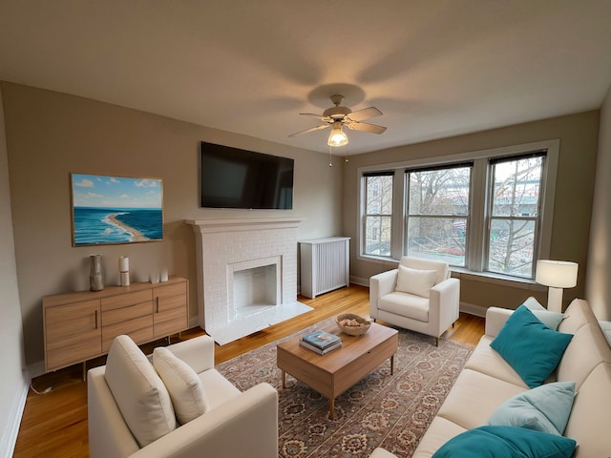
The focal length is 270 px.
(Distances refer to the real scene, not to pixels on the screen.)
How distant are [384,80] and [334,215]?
328 centimetres

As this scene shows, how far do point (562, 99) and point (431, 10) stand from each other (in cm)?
216

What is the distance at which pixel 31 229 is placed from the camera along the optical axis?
2.34 metres

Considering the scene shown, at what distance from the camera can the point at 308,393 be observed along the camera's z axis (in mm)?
2213

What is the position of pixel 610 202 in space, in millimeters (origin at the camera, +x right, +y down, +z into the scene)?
(2420, -208, 2146)

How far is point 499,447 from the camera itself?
2.82 ft

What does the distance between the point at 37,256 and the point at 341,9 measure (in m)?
3.05

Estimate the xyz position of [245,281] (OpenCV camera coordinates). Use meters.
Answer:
(-0.87, 0.78, 3.97)

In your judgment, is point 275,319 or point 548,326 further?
point 275,319

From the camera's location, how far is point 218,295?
340 centimetres

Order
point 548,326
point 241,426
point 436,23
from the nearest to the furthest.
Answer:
point 241,426 < point 436,23 < point 548,326

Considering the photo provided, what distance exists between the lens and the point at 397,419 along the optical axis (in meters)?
1.96

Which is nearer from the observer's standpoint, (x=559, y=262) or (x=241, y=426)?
(x=241, y=426)

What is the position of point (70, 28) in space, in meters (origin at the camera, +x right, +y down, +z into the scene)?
(-1.35, -1.15, 1.55)

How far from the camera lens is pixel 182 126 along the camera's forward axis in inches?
126

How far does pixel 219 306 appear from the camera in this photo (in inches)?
134

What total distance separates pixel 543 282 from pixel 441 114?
6.43ft

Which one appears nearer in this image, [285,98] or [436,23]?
[436,23]

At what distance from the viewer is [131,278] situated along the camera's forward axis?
114 inches

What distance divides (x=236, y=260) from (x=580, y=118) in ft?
14.1

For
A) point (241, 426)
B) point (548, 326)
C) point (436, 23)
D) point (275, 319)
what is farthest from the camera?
point (275, 319)

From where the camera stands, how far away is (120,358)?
131 cm

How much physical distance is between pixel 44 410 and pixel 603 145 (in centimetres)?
527
